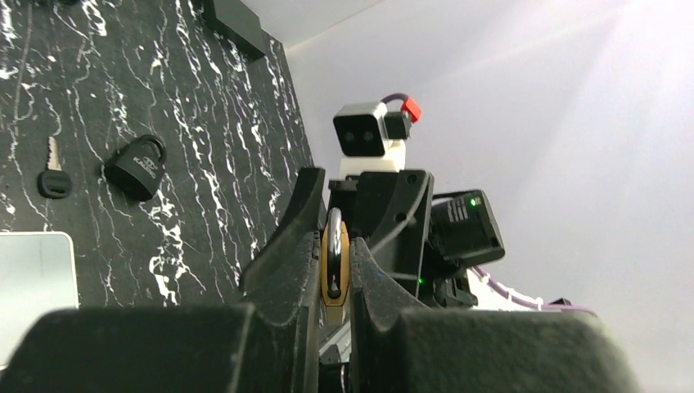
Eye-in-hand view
As seen in the photo, which lies farther from the camera: the surface at column 383, row 44 or the surface at column 209, row 228?
The surface at column 383, row 44
how far is it the surface at column 144, row 185 to the surface at column 626, row 126
Approximately 830 millimetres
please estimate depth for the surface at column 535, row 290
Approximately 761 millimetres
Depth check: which is nearer the camera, the surface at column 626, row 126 or the surface at column 144, row 185?
The surface at column 144, row 185
Tell me the distance from the viewpoint to the surface at column 666, row 144.
Approximately 652 millimetres
camera to the surface at column 543, row 232 distance pls
Approximately 746 millimetres
